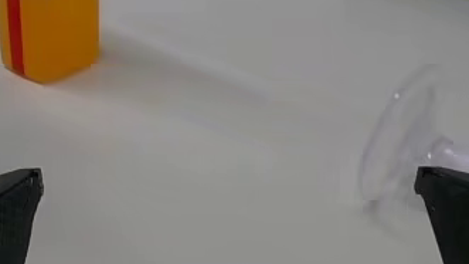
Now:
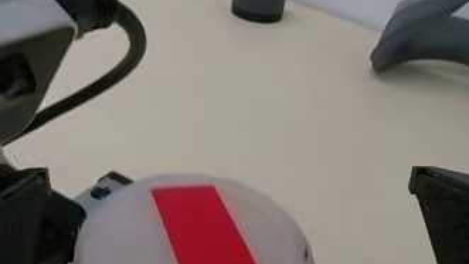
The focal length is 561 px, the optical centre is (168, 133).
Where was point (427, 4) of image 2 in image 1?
out of view
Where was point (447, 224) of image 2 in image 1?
on the gripper
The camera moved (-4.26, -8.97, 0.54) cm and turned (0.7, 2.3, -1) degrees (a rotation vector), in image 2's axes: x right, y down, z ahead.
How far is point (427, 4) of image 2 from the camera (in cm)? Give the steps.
Same point in image 1: out of view, so can't triangulate
Depth ~ 51.8 cm
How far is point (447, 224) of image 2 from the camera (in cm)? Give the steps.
Same point in image 1: it moves with the camera, so can't triangulate
Depth ~ 9.1 cm
